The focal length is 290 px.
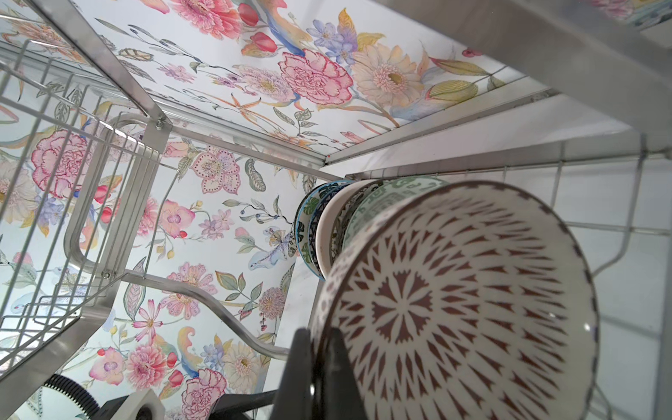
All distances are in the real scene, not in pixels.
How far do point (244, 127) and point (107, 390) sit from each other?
77.6cm

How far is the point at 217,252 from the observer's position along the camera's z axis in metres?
0.861

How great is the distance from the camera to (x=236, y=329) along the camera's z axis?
1.358 feet

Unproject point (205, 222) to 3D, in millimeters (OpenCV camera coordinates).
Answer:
(-396, 31, 843)

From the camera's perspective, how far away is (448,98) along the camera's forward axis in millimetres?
387

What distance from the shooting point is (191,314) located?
0.847 metres

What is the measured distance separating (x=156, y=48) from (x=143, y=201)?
30.2 centimetres

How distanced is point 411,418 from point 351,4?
1.043 ft

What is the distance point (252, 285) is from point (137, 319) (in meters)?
0.321

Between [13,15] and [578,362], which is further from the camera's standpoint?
[13,15]

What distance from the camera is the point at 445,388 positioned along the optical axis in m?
0.141

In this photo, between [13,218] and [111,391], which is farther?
[111,391]

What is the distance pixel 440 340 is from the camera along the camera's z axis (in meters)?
0.147

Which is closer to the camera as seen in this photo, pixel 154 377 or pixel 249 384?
pixel 154 377

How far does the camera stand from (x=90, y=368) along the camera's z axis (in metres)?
0.764

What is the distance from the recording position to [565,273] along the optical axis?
0.119m

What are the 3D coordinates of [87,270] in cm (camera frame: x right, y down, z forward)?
(-32.1, 7.3, 35.4)

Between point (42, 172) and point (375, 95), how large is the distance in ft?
2.885

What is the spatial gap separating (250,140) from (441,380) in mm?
827

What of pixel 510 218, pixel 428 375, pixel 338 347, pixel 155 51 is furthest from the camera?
pixel 155 51

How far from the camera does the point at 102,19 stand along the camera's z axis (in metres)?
0.420

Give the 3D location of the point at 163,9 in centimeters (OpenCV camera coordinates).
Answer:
(-24.4, -26.4, 36.1)

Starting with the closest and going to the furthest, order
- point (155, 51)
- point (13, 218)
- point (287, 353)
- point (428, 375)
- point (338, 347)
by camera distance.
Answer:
point (338, 347), point (428, 375), point (287, 353), point (155, 51), point (13, 218)
